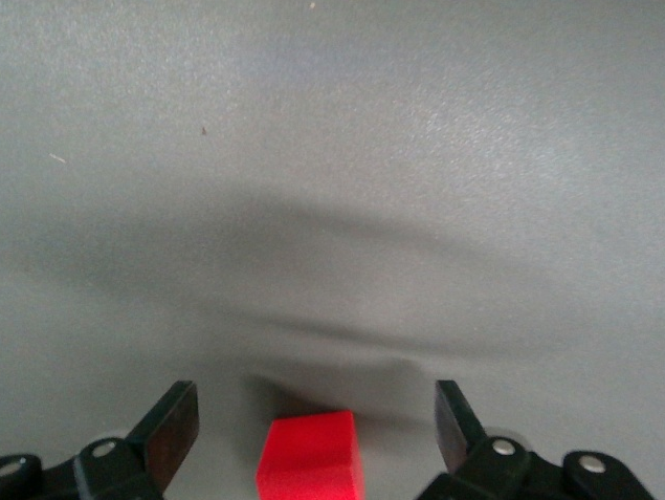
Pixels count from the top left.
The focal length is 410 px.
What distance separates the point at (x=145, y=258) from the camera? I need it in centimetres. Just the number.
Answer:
16.6
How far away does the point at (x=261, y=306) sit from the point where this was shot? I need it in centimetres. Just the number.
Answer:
16.8
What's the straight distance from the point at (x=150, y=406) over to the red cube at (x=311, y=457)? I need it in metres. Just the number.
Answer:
0.078
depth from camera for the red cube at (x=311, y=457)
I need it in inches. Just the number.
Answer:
5.7
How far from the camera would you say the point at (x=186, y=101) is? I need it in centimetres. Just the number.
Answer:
15.7
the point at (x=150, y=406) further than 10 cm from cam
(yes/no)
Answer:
yes
